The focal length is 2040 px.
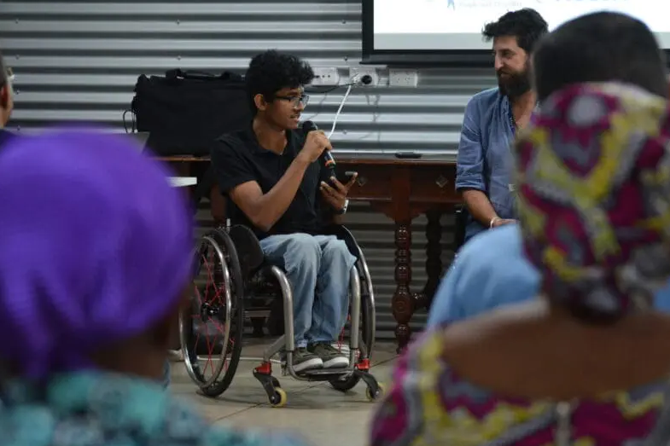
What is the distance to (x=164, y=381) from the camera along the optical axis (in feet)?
6.50

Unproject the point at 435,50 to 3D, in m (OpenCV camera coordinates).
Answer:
(0.54, -0.93, 10.97)

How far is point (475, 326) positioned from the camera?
1.94 m

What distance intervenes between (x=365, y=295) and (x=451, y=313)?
550 centimetres

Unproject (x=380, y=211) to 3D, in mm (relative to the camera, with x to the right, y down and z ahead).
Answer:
(248, -61, 11172)

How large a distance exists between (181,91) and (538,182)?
29.4ft

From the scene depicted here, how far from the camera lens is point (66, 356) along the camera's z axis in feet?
5.31

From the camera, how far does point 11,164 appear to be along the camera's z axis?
5.25 ft

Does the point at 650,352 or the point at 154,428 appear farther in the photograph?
the point at 650,352

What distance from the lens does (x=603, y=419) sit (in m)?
1.85

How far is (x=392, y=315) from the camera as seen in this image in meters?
11.5

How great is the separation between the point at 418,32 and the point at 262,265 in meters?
3.44

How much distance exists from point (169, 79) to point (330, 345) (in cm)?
314

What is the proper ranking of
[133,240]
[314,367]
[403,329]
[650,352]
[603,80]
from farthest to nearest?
1. [403,329]
2. [314,367]
3. [603,80]
4. [650,352]
5. [133,240]

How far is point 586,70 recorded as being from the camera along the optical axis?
276 centimetres

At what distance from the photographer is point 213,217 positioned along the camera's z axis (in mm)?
10203

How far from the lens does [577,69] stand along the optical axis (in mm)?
2771

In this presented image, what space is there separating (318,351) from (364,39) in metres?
3.38

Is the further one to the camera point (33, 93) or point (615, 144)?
point (33, 93)

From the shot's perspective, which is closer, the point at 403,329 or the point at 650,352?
the point at 650,352

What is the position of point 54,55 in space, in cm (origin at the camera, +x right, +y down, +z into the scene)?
(-165, -99, 1198)

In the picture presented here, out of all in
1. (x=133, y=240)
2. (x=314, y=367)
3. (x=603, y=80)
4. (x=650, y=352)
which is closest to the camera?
(x=133, y=240)

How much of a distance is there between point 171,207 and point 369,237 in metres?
9.86
